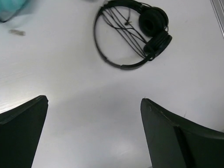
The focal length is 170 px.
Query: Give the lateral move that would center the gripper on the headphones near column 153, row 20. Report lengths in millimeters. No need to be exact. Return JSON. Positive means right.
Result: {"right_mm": 129}
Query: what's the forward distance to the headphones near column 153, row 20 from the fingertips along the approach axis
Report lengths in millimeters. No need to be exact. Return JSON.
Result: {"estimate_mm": 286}
